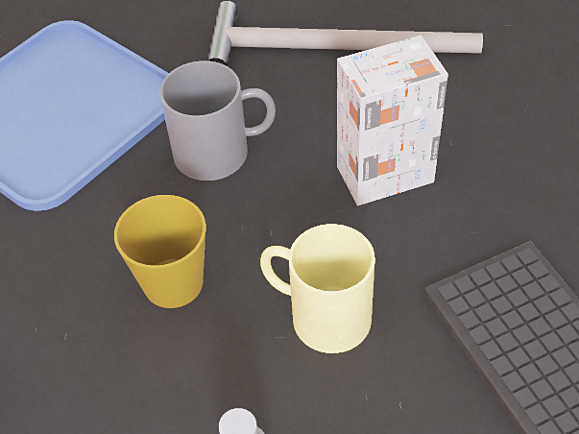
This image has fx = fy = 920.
Question: Which sits in front relative to the camera, the mug seen at column 213, row 133 or the point at column 45, row 12? Use a full sentence.
Answer: The mug seen at column 213, row 133 and the point at column 45, row 12 differ in depth, and the closer of them is the mug seen at column 213, row 133.

Question: depth of the box seen at column 389, row 118
Answer in centimetres. Use a full sentence.
Answer: The box seen at column 389, row 118 lies at roughly 92.8 cm from the camera.

Question: Compare the depth of the point at column 529, row 300 and the point at column 90, row 87; which is closer to the camera? Use a full sentence.
Answer: In the comparison between the point at column 529, row 300 and the point at column 90, row 87, the closer to the camera is the point at column 529, row 300.

Question: which is deeper the point at column 201, row 43 or the point at column 470, row 339
Use a full sentence.
Answer: Out of the point at column 201, row 43 and the point at column 470, row 339, the one further from the camera is the point at column 201, row 43.

Question: How far from the camera would you say the point at column 92, row 24 is in centimetres? Use a full sentence.
Answer: Relative to the camera, the point at column 92, row 24 sits at a depth of 123.4 cm.

Question: Please tell me the depth of the point at column 74, row 97 as seen from the camera. Answer in centimetres. Use a full sentence.
Answer: The camera's distance to the point at column 74, row 97 comes out to 114.4 cm.

